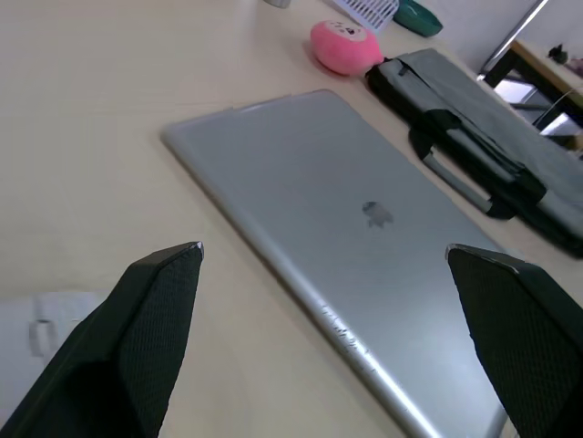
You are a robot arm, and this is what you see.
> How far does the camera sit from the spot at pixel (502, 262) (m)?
Approx. 0.078 m.
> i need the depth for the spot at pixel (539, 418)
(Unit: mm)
Approx. 64 mm.
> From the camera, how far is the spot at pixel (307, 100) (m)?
Approx. 0.416 m.
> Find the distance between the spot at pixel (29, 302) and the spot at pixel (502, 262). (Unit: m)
Approx. 0.199 m.
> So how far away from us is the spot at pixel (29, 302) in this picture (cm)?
Approx. 17.1 cm.
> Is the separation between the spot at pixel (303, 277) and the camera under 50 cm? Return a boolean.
True
